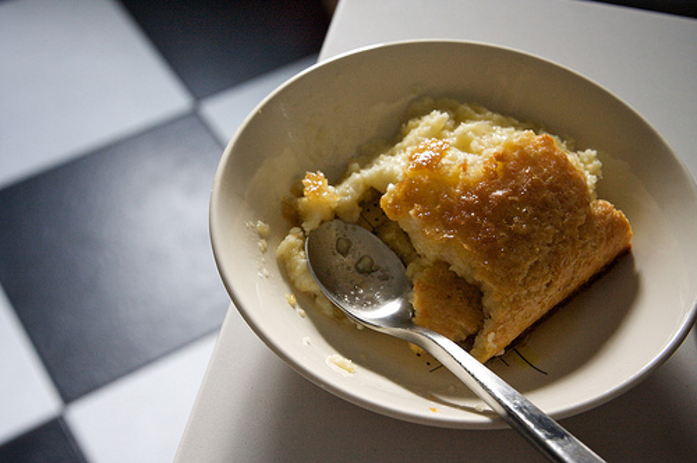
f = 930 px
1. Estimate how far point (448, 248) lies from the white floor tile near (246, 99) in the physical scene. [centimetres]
70.9
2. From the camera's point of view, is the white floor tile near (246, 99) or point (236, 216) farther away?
white floor tile near (246, 99)
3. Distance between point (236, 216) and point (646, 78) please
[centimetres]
40.4
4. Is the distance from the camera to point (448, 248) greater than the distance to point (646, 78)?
Nope
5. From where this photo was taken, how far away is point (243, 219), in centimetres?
68.6
